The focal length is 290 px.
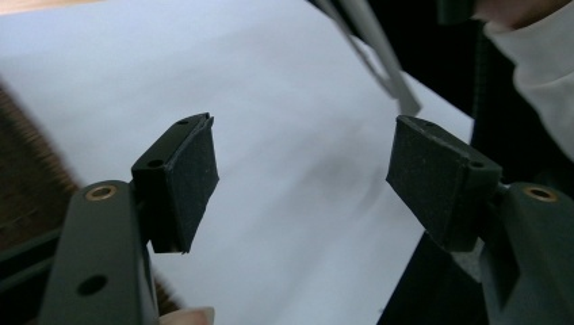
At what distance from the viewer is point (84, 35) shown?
0.351 m

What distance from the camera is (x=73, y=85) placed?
30.2 centimetres

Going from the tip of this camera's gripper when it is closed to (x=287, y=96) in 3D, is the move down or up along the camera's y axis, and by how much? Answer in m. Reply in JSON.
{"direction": "up", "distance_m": 0.086}

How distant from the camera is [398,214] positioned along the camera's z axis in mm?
341

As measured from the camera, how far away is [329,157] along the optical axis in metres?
0.358

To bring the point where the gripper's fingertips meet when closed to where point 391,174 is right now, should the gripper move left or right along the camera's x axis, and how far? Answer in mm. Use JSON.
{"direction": "right", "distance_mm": 38}

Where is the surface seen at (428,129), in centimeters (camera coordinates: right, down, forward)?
(4.7, -1.1, 9.7)

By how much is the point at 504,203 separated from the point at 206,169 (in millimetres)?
89

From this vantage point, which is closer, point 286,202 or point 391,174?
point 391,174

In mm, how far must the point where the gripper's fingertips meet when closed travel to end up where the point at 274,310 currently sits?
177

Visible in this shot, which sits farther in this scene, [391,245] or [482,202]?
[391,245]

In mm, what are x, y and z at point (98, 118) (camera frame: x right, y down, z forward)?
(-186, -44, 288)

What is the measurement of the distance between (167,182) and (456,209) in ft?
0.258

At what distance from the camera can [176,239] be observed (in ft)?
0.274

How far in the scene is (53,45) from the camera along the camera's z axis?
327mm

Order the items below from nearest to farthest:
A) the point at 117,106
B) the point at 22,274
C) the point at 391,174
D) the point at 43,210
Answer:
the point at 22,274 < the point at 391,174 < the point at 43,210 < the point at 117,106

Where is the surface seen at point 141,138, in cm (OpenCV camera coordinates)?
(-14.4, -2.4, 29.0)

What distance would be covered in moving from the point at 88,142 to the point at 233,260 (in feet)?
0.564

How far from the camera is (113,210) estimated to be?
68mm

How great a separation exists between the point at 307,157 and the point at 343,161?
0.155ft

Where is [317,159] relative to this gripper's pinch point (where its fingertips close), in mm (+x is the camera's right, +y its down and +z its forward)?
(31, 0, 242)

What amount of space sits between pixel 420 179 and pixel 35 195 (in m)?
0.267

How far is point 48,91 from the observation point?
0.288 m

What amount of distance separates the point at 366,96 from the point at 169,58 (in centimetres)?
29.2

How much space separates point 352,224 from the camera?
0.311 metres

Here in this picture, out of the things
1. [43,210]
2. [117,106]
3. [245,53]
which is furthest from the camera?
[245,53]

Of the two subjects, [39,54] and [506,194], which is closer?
[506,194]
